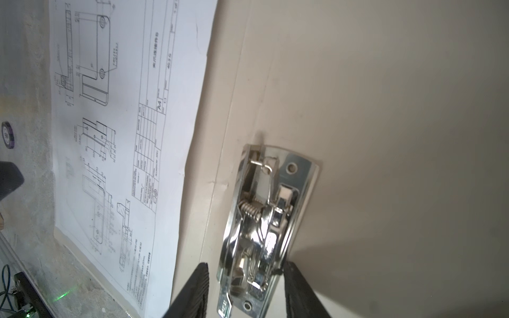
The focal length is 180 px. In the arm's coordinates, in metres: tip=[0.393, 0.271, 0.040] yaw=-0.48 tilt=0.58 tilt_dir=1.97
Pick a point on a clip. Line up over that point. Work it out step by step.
Clip: at (264, 225)
Where the gripper would land: (254, 257)
Error right in the picture ≈ 0.007 m
Error up in the picture ≈ 0.019 m
Picture right, in the arm's axes = (cos(yaw), sin(yaw)) = (cos(-0.48), sin(-0.48)) = (0.887, -0.462)
Picture up, in the arm's axes = (-sin(yaw), cos(yaw)) = (0.462, 0.887)
Move = error right * picture right + error up * picture up = 0.007 * (0.887, -0.462) + 0.019 * (0.462, 0.887) = (0.015, 0.014) m
Target = tip + move = (0.393, 0.271) + (0.015, 0.014) = (0.408, 0.285) m
Length of the move = sqrt(0.015^2 + 0.014^2) = 0.021 m
Lined up before moving (within 0.02 m)? 0.021 >= 0.02, so no
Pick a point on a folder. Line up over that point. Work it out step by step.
Folder: at (386, 110)
Where the gripper would land: (254, 257)
Error right in the picture ≈ 0.059 m
Error up in the picture ≈ 0.075 m
Picture right, in the arm's axes = (cos(yaw), sin(yaw)) = (cos(-0.48), sin(-0.48)) = (0.887, -0.462)
Picture up, in the arm's axes = (-sin(yaw), cos(yaw)) = (0.462, 0.887)
Move = error right * picture right + error up * picture up = 0.059 * (0.887, -0.462) + 0.075 * (0.462, 0.887) = (0.087, 0.039) m
Target = tip + move = (0.393, 0.271) + (0.087, 0.039) = (0.480, 0.310) m
Length of the move = sqrt(0.087^2 + 0.039^2) = 0.095 m
Lined up before moving (within 0.02 m)? 0.095 >= 0.02, so no
